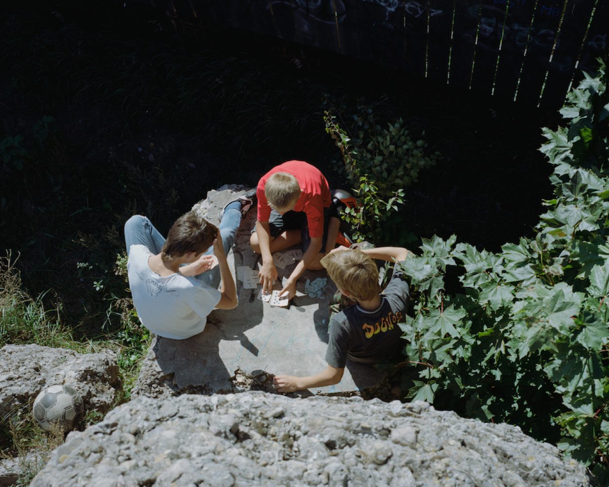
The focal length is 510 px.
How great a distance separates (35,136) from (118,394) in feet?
10.9

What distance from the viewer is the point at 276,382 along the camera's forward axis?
306 centimetres

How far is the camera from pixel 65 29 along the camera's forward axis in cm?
576

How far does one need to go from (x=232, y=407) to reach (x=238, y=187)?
3.02 metres

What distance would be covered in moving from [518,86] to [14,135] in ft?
17.5

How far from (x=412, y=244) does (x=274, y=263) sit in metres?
1.13

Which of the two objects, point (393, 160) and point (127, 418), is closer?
point (127, 418)

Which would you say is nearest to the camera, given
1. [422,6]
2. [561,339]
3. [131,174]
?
[561,339]

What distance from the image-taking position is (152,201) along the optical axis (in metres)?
5.48

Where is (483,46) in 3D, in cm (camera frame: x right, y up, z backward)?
(152, 167, -431)

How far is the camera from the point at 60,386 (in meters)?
3.61

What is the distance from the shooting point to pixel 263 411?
187 centimetres

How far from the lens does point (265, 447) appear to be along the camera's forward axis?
1719 millimetres

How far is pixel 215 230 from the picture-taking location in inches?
133

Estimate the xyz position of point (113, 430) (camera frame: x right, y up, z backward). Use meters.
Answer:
(-0.63, -0.62, -1.73)

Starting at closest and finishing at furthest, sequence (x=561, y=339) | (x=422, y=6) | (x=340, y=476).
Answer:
1. (x=340, y=476)
2. (x=561, y=339)
3. (x=422, y=6)

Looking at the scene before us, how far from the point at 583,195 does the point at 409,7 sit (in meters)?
2.49

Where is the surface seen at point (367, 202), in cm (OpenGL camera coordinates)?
(49, 32, -395)

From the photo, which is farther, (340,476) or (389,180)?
(389,180)

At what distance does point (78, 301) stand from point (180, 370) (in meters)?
2.13

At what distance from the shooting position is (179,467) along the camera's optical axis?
60.2 inches

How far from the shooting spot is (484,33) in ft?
13.9

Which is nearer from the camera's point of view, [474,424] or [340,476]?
[340,476]
